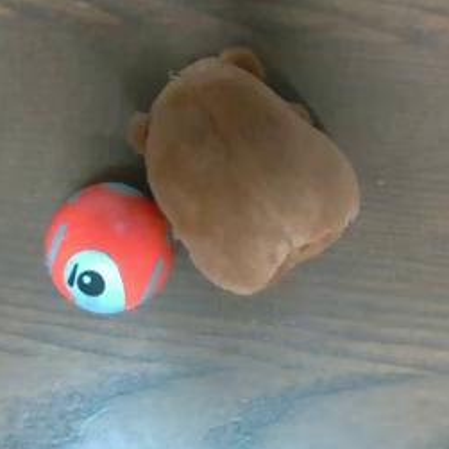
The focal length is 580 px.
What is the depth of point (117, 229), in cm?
25.0
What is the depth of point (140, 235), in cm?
25.3
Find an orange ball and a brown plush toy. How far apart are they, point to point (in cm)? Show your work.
Orange ball: at (110, 247), depth: about 24.6 cm
Brown plush toy: at (253, 183), depth: about 22.7 cm
Gap in the image plane: about 6.6 cm
Depth gap = 24.6 - 22.7 = 1.9 cm
Straight-line distance = sqrt(gap in the image plane^2 + depth gap^2) = sqrt(6.6^2 + 1.9^2) = 6.9 cm
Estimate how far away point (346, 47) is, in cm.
33.5
